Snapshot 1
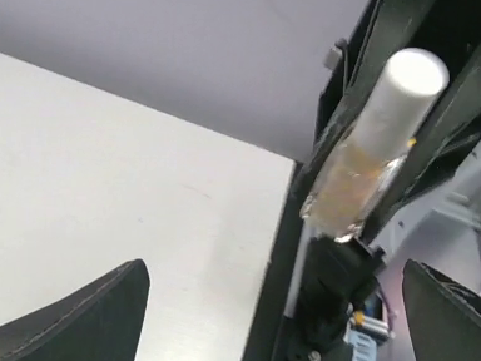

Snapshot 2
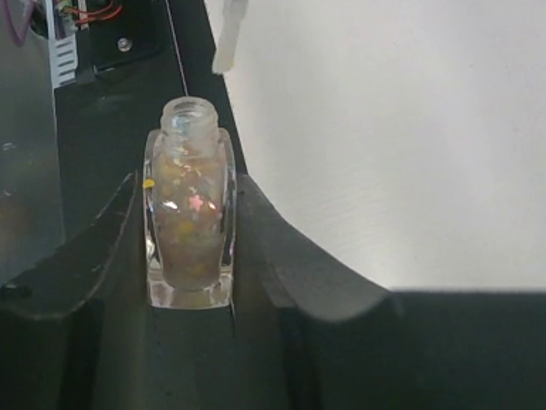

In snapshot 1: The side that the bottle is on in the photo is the right.
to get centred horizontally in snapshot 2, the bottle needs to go right.
